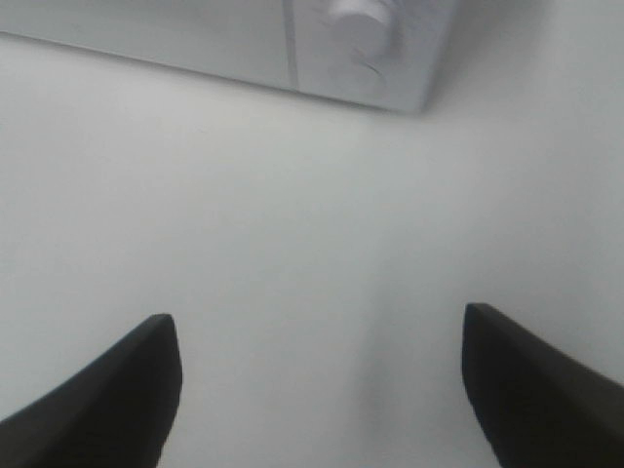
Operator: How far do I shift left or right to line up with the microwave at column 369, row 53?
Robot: 38 millimeters to the right
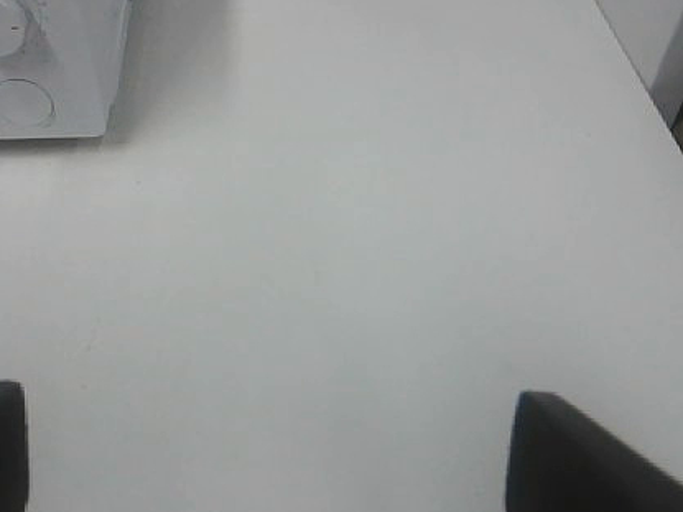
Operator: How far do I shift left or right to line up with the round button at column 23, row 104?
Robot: 144 millimeters to the left
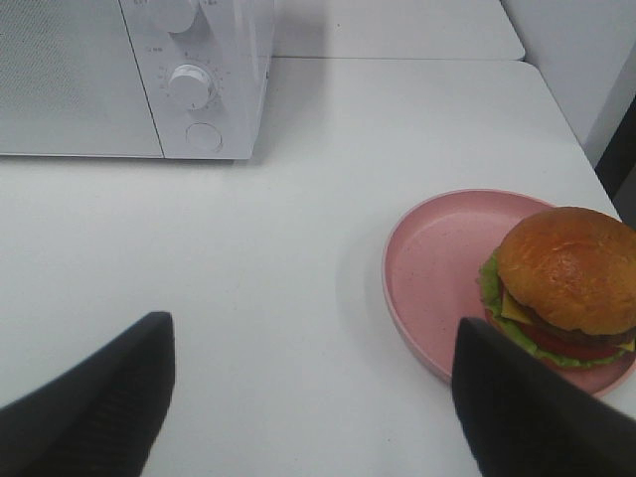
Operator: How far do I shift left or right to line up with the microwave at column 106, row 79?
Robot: 183 millimeters to the left
